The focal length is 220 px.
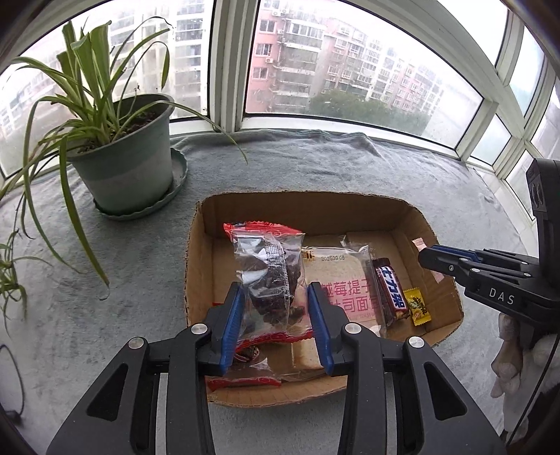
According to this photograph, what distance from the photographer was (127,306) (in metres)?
0.172

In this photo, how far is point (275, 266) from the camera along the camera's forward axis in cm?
11.5

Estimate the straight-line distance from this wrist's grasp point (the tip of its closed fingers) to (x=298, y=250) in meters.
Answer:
0.028

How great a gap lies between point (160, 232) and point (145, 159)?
3.44 inches

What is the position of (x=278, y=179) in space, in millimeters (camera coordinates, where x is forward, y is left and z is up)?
(313, -4, 79)

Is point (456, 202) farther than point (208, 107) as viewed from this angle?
Yes

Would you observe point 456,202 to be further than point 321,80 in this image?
Yes

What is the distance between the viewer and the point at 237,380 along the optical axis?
0.135 m

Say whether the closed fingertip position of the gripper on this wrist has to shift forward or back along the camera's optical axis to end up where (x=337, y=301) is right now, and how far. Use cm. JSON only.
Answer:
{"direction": "forward", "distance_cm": 4.2}

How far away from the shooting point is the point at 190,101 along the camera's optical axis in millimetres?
329

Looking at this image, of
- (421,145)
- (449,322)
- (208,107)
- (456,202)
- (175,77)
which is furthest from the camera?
(421,145)

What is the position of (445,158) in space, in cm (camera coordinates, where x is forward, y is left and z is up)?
(55.0, -59.5, 26.0)

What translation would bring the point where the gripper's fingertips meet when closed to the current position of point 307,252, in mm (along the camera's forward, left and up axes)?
(62, -29, 17)

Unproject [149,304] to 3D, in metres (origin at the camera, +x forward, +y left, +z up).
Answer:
(0.179, 0.126, -0.072)

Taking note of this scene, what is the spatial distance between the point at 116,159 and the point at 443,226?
510 millimetres

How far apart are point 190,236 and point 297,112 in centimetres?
37.7

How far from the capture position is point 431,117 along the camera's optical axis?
47.0cm

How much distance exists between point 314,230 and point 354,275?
0.080 m

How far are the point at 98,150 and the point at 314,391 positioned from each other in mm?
261

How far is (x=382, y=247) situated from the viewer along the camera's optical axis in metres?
0.259

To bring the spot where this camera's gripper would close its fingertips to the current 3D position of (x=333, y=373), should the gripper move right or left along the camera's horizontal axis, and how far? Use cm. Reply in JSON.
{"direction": "right", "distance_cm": 2.1}

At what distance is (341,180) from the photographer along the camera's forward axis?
0.337 m

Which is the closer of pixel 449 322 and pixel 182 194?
pixel 449 322

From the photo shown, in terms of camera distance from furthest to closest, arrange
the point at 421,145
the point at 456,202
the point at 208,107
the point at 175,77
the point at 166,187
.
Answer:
the point at 421,145
the point at 456,202
the point at 208,107
the point at 175,77
the point at 166,187

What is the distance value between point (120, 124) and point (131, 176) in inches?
3.51

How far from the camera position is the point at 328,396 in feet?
0.505

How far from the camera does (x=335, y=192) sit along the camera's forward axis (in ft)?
0.700
